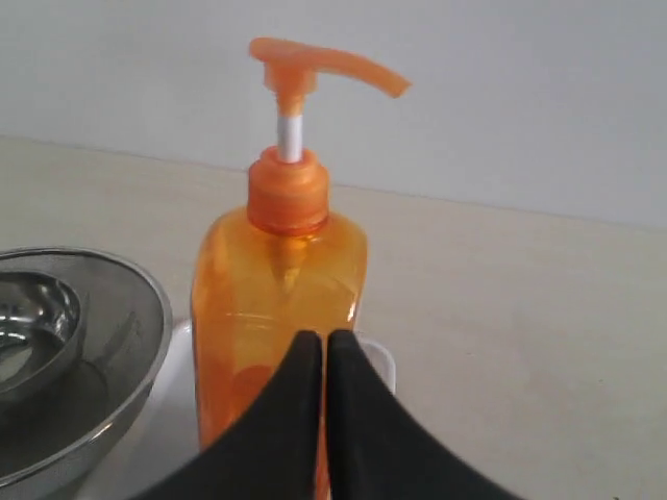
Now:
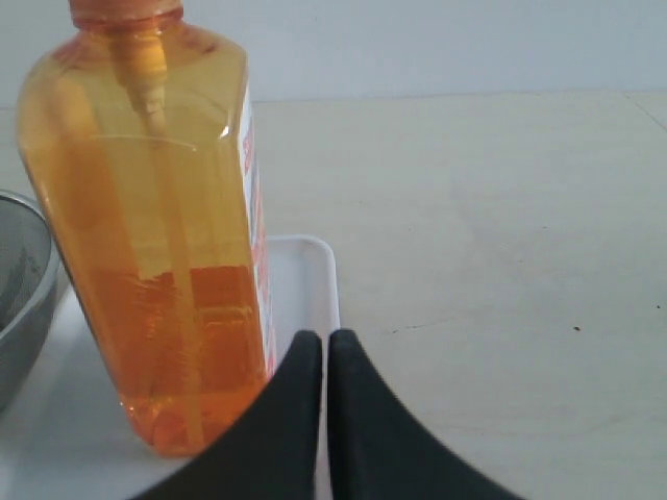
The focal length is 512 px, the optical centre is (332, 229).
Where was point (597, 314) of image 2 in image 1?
[635, 486]
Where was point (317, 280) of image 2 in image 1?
hidden
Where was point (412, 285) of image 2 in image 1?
[462, 415]
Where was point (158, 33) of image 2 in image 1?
[309, 237]
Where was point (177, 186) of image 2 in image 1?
hidden
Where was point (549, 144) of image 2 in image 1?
[618, 285]
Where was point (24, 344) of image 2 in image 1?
[130, 416]
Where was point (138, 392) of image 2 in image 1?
hidden
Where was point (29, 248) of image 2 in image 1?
[139, 314]
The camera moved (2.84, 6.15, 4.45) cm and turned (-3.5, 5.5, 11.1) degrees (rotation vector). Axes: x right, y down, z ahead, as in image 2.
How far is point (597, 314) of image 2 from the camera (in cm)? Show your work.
Same point in image 1: (635, 486)
Lens distortion: small
With the camera's turn undone = (635, 486) rotated by (3.5, -5.5, -11.1) degrees = (603, 383)
Parallax in y = 383 - 314 = 69 px
Pixels from centre = 383 - 229 = 154 px
Depth = (focal length · move down - pixels from centre · move ahead) / parallax = (512 · 6.15 - 154 · 4.45) / 69 = (3148.8 - 685.3) / 69 = 2463.5 / 69 = 35.7 cm
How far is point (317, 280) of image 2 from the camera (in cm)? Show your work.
Same point in image 1: hidden, so can't triangulate
Depth by eye ≈ 38.8 cm
